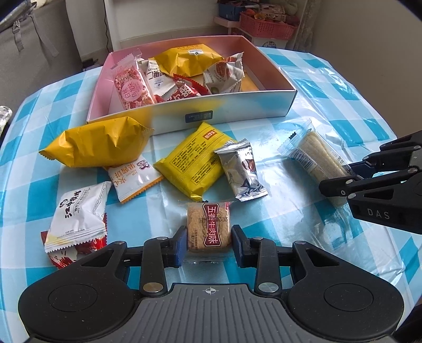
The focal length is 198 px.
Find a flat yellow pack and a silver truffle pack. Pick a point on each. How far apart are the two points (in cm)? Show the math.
Flat yellow pack: pixel (195, 161), depth ≈ 19.0 cm
Silver truffle pack: pixel (241, 171), depth ≈ 17.7 cm
Offset in the image plane ≈ 4.5 cm
Depth offset = 19.0 - 17.7 = 1.3 cm
Distance = √(offset in the image plane² + depth offset²) = √(4.5² + 1.3²) = 4.7 cm
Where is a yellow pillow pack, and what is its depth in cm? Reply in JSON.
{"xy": [97, 142], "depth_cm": 15.6}
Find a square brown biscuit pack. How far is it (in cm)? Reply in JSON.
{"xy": [208, 227], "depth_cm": 14.3}
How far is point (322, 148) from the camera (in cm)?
18.7
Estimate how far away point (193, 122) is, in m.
0.227
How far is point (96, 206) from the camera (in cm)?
15.0
